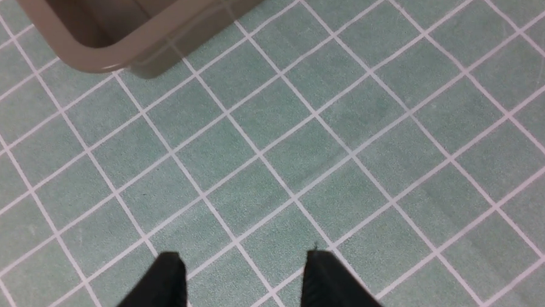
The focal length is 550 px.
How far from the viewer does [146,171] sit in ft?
1.247

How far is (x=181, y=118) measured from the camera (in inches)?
15.40

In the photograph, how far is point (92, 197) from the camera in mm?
377

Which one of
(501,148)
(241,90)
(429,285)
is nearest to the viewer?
(429,285)

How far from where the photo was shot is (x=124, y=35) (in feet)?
1.355

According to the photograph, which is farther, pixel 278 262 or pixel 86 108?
pixel 86 108

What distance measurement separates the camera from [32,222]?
0.375 meters

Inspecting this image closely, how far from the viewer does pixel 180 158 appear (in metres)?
0.382

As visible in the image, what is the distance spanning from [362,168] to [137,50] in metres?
0.165

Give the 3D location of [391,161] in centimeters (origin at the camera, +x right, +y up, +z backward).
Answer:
(7.8, -0.5, -37.1)

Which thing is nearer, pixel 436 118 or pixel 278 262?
pixel 278 262

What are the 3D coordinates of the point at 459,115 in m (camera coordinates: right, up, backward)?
(0.124, 0.025, -0.377)

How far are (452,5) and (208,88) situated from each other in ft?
0.599

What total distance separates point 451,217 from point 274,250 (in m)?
0.113

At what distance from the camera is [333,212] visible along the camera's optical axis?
1.190 ft

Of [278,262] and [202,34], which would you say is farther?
[202,34]

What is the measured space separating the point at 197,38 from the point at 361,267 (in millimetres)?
190

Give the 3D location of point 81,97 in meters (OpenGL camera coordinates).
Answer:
(-0.142, 0.042, -0.402)

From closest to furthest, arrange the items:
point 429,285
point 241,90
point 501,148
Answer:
point 429,285
point 501,148
point 241,90

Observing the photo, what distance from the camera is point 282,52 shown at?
15.80 inches

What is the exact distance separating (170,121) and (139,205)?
6.5 centimetres

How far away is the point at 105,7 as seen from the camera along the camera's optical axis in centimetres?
42.3

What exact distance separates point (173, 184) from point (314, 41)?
14.4 centimetres
